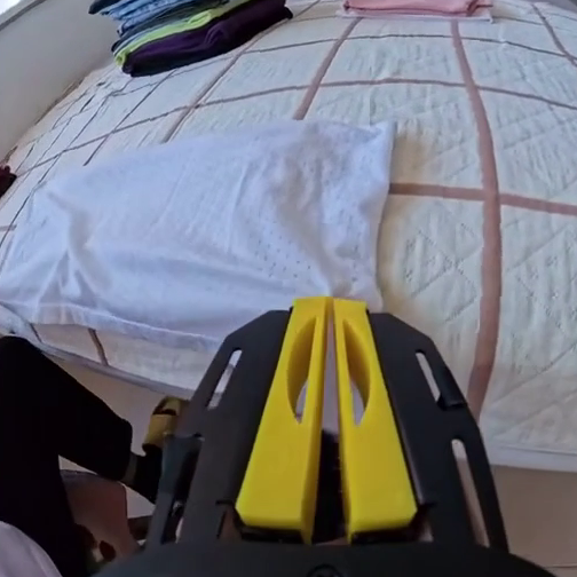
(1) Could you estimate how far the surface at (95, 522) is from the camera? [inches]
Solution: 15.1 inches
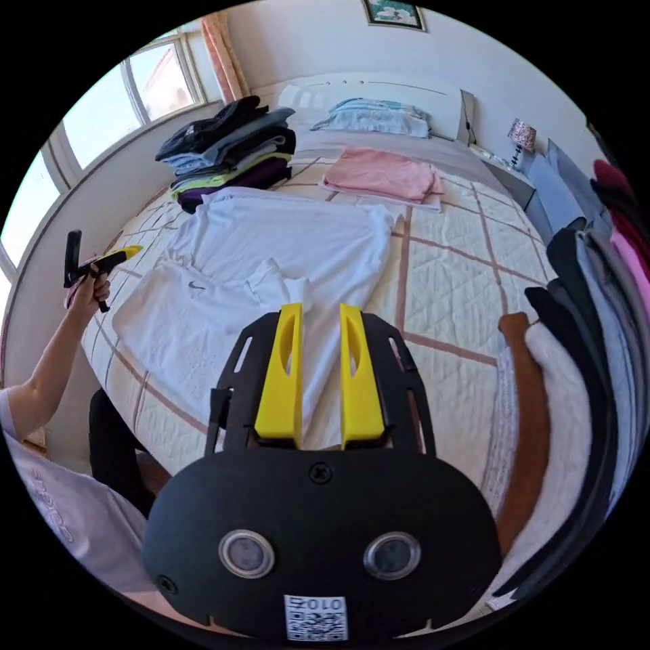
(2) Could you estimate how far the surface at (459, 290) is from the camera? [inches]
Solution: 8.7 inches
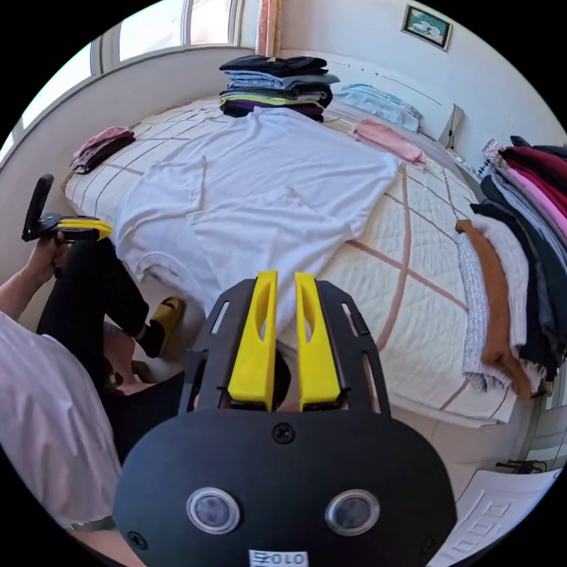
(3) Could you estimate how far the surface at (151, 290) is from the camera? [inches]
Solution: 28.6 inches
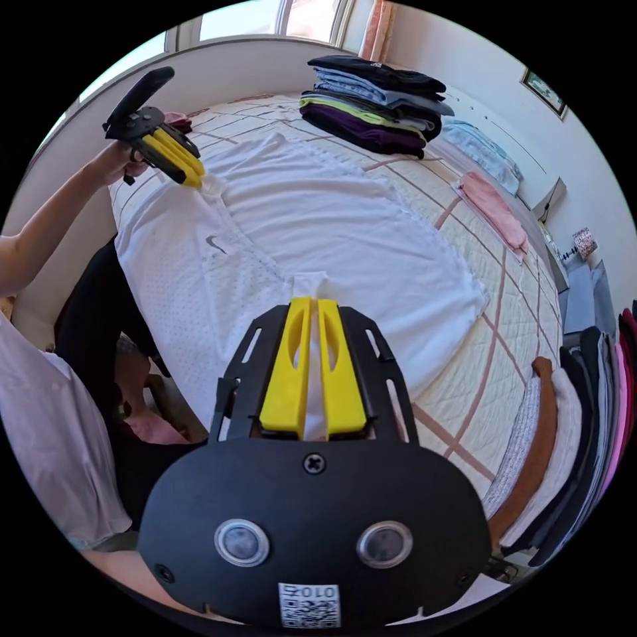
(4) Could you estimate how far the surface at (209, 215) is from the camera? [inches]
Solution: 7.4 inches
